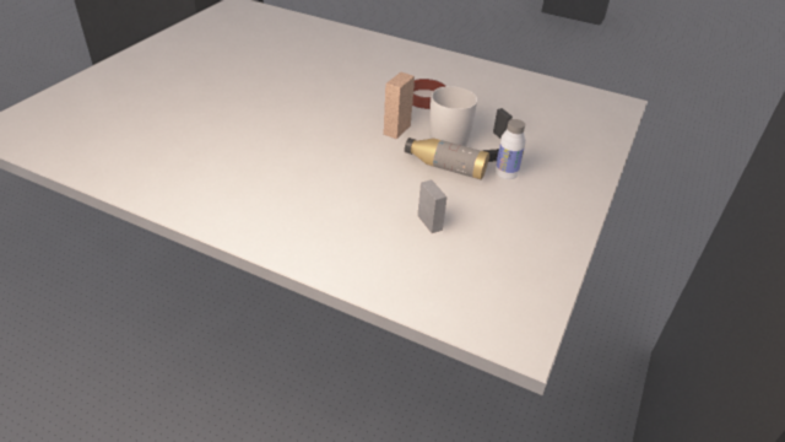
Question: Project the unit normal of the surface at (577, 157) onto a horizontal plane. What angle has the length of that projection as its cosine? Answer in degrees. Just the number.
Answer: 90

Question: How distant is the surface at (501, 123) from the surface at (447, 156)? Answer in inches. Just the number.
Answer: 7.0

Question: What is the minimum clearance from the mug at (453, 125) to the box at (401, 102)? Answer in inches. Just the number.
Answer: 1.9

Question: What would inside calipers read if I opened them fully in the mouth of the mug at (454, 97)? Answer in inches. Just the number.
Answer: 3.3

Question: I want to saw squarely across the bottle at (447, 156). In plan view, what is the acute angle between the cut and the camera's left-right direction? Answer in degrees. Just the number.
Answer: 69

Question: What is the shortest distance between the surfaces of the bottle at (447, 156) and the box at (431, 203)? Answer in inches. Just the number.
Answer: 4.6

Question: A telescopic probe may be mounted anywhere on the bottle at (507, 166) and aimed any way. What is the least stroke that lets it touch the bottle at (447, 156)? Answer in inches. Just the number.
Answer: 0.6

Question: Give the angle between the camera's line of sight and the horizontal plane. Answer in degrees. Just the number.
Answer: 40

